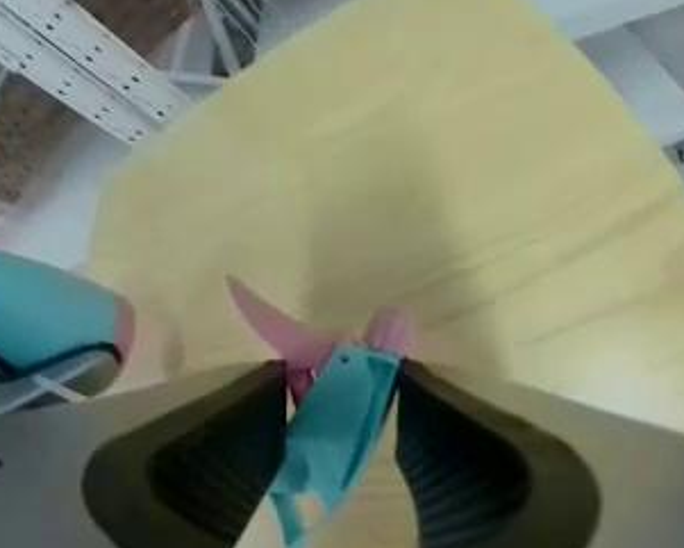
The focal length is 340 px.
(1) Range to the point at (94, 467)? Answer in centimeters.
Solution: 5
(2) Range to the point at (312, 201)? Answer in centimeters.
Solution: 25
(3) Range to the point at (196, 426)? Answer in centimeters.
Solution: 7
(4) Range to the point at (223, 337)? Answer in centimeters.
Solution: 26
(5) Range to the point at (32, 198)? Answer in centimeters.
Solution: 122
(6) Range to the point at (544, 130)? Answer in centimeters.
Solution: 18
